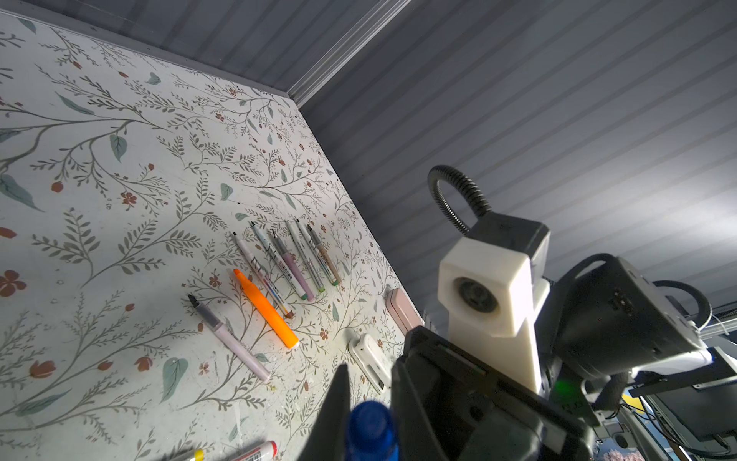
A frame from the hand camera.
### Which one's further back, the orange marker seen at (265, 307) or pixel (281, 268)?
Pixel (281, 268).

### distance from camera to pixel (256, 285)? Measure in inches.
Around 13.6in.

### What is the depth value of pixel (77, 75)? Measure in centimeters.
Around 27.4cm.

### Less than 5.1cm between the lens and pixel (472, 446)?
Nope.

